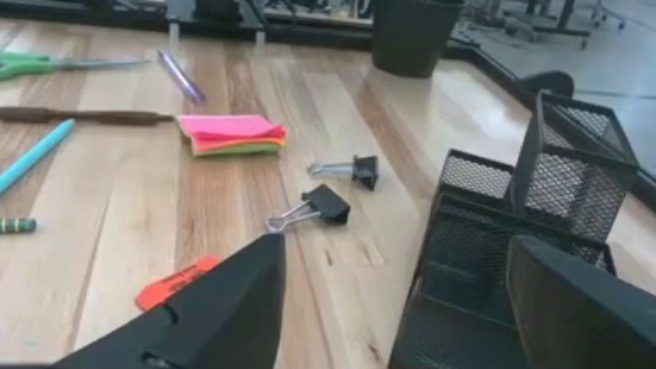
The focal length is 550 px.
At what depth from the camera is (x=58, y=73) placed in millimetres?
532

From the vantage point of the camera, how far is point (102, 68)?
562 mm

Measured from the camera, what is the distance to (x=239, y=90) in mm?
570

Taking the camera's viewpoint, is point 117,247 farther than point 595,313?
Yes

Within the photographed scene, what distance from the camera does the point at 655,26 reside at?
13.805 ft

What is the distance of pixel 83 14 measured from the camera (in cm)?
66.5

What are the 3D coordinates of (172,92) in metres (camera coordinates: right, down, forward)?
(-0.152, -0.090, 0.539)

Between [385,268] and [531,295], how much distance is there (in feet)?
0.861

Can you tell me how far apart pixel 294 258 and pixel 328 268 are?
2.2 cm

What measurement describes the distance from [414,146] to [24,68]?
0.373m

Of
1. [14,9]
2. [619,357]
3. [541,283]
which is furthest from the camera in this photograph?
[14,9]

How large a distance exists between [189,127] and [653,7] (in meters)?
4.783

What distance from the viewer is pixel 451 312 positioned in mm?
315

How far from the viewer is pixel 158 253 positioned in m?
0.333

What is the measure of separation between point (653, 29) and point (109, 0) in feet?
15.371

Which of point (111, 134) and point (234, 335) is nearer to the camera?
point (234, 335)

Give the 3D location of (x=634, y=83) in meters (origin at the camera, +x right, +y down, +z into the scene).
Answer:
(2.063, -0.676, 3.586)

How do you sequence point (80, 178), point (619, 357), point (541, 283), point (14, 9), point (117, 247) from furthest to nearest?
point (14, 9), point (80, 178), point (117, 247), point (541, 283), point (619, 357)

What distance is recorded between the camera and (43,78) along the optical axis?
51.9cm

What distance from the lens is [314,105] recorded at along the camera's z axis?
1.855ft

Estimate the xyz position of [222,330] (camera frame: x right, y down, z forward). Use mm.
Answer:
(-13, 18, 70)

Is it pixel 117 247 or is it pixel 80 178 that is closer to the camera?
pixel 117 247

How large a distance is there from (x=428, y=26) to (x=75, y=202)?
0.453 m
